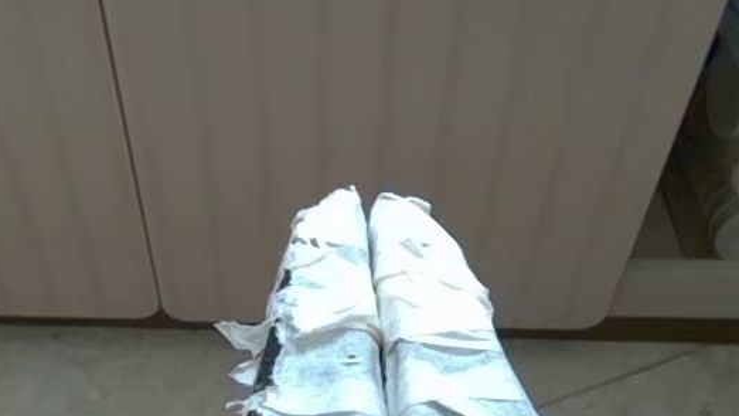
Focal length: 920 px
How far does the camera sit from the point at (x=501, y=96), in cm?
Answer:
The point at (x=501, y=96) sits about 68.7 centimeters away.
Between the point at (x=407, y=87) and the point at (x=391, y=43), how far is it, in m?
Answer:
0.039 meters or so.
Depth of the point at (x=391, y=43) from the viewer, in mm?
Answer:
Looks like 652 millimeters.
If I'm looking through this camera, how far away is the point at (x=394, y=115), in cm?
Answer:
69.7 centimeters.
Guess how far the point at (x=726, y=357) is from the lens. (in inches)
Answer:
The camera is 36.7 inches from the point at (x=726, y=357).
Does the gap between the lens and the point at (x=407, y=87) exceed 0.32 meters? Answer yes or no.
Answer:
Yes.
